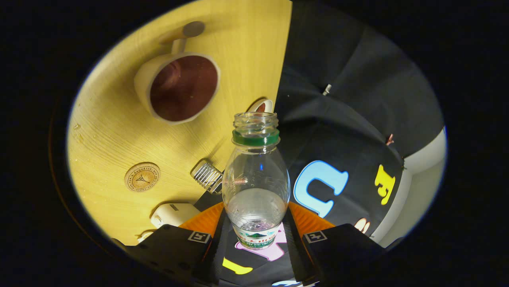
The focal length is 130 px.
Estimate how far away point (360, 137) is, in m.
0.741
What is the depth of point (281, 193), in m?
0.098
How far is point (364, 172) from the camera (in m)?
0.637
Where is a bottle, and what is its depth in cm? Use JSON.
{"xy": [255, 176], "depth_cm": 9.2}
